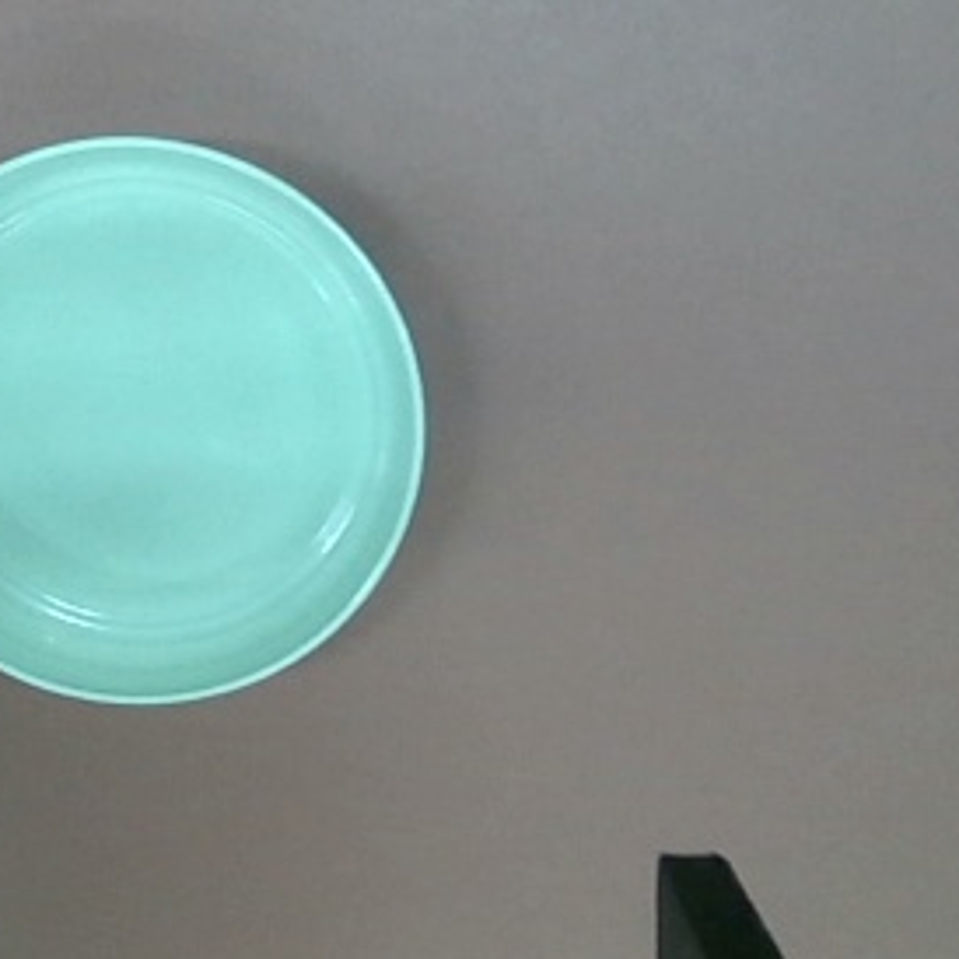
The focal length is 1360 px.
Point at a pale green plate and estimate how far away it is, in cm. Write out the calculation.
Pixel: (134, 400)
Edges: (133, 141), (133, 701)
Size in the image = 701 - 141 = 560 px
Actual size ≈ 19.6 cm
Depth = focal length * actual size / size in the image = 1360 * 19.6 / 560 = 47.6 cm
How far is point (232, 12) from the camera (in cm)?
45.6
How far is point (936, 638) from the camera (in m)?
0.503
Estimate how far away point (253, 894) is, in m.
0.524
